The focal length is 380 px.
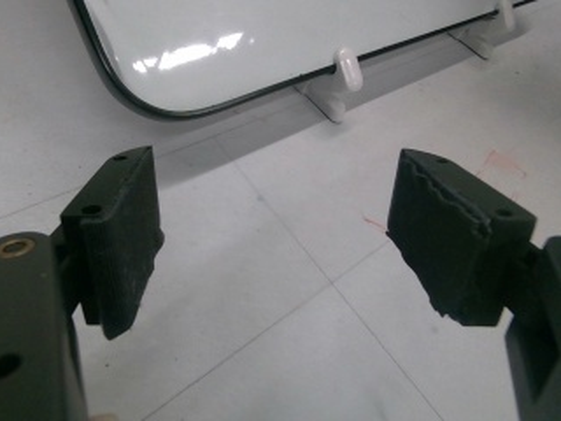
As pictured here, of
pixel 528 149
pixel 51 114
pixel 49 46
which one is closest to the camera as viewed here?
pixel 51 114

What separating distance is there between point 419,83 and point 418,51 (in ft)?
0.125

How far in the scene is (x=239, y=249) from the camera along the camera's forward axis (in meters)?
0.160

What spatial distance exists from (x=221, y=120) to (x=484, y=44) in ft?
0.748

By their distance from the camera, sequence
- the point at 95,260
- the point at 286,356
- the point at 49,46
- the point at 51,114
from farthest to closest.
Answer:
the point at 49,46
the point at 51,114
the point at 286,356
the point at 95,260

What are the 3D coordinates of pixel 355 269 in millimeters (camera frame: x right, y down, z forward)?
(32, 26, 171)

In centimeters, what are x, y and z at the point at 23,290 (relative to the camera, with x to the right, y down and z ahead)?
(-4.4, 1.4, 6.2)

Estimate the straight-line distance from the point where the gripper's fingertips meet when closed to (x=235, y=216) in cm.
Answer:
6.3

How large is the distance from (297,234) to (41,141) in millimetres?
121

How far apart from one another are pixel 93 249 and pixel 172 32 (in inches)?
4.13

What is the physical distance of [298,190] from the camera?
18.6 cm

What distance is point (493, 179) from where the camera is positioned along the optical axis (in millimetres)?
230

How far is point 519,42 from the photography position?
343 millimetres

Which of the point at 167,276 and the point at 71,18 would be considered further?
the point at 71,18

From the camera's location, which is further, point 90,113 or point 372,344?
point 90,113

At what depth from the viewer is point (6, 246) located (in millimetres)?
72

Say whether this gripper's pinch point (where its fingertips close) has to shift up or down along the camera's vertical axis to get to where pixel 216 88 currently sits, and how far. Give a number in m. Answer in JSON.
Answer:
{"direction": "up", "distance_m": 0.047}

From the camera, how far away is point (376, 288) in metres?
0.168

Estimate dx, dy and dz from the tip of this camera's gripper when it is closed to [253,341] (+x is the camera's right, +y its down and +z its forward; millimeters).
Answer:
(-7, 53, 33)

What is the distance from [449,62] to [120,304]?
11.65 inches

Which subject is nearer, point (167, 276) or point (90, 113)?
point (167, 276)

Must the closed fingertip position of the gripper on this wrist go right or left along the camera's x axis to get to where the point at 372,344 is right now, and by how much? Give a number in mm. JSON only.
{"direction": "right", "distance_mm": 40}

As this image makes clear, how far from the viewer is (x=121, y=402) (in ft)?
0.387

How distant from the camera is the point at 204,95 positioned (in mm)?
155

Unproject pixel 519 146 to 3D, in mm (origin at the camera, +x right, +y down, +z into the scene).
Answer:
(154, -41, 256)

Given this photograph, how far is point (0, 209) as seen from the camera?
0.457 ft

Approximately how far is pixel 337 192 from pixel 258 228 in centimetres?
4.8
